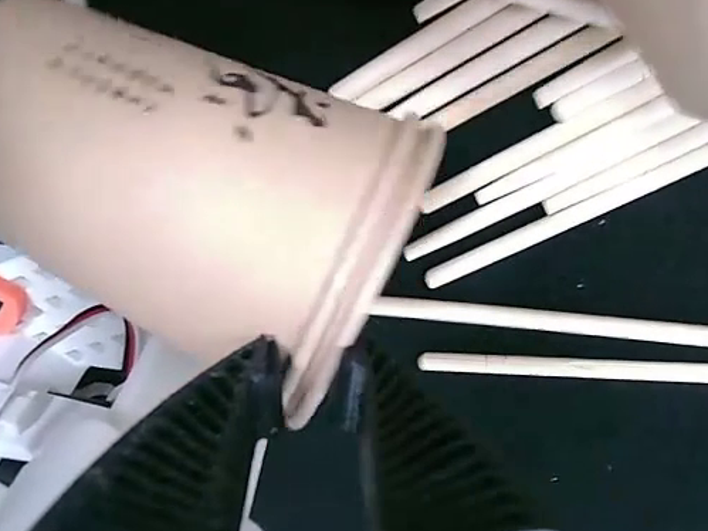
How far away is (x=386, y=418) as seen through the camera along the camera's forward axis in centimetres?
10.6

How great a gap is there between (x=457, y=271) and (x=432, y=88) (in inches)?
2.14

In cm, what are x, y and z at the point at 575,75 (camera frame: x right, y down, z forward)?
(5.3, -4.5, 15.7)

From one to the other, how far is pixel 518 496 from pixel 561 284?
109 millimetres

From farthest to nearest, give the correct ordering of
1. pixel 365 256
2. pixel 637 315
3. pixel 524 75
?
pixel 637 315 → pixel 524 75 → pixel 365 256

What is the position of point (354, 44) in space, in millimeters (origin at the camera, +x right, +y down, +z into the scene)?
(0, -54, 160)

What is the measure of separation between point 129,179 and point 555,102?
0.102m

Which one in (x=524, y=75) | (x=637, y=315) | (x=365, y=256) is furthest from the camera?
(x=637, y=315)

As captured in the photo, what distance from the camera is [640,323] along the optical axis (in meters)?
0.193

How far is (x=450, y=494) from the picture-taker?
0.090m

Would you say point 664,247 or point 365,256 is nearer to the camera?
point 365,256

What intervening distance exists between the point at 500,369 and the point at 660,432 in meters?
0.060

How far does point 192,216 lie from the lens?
0.441 ft

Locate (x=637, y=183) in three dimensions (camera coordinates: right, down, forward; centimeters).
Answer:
(7.3, -2.1, 17.0)

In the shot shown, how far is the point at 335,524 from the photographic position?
254 mm

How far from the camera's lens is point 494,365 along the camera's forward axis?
8.07 inches

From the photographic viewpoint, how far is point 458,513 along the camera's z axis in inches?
3.43

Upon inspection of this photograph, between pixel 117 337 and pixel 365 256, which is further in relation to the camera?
pixel 117 337

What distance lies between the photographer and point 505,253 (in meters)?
0.184

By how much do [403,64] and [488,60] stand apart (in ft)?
0.066

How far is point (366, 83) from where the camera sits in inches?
6.40

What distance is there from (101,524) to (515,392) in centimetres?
15.4

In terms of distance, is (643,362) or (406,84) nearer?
(406,84)
